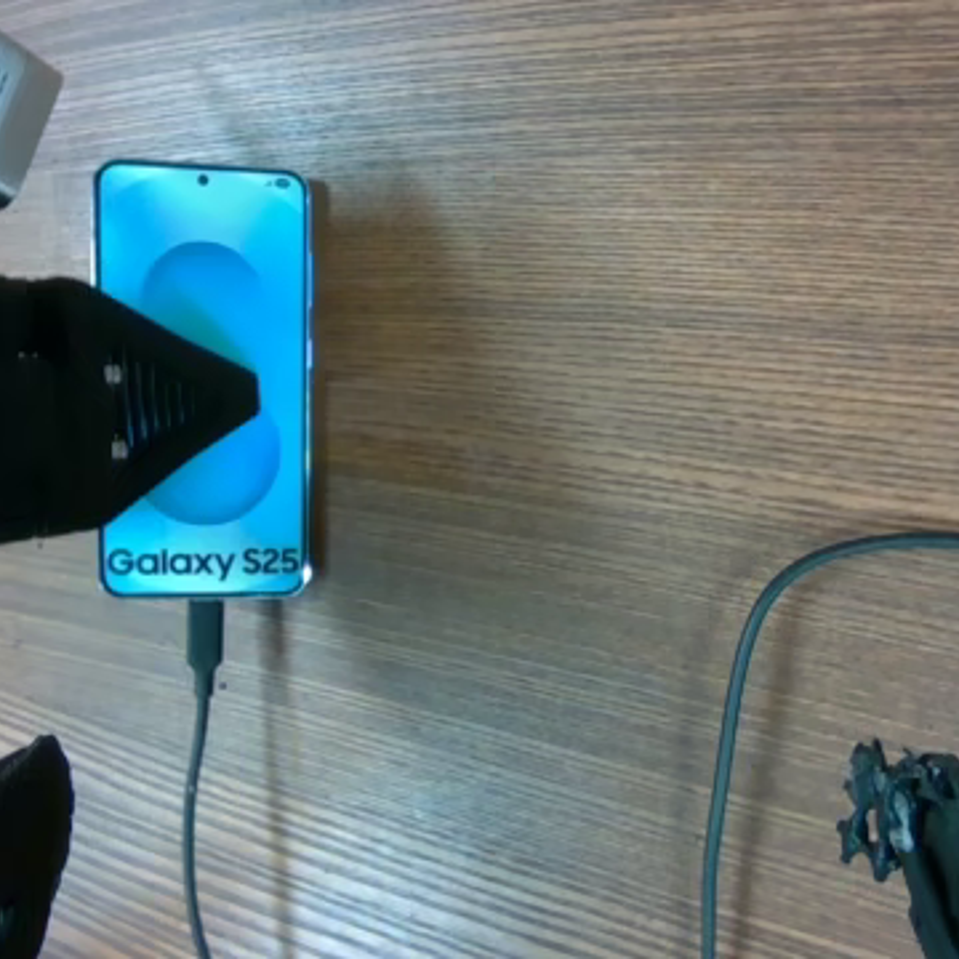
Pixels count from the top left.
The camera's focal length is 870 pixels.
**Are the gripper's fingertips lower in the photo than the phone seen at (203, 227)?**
yes

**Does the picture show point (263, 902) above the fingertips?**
no

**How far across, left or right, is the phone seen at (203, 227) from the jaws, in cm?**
left: 9.1 cm

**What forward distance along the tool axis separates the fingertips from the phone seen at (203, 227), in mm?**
208 mm

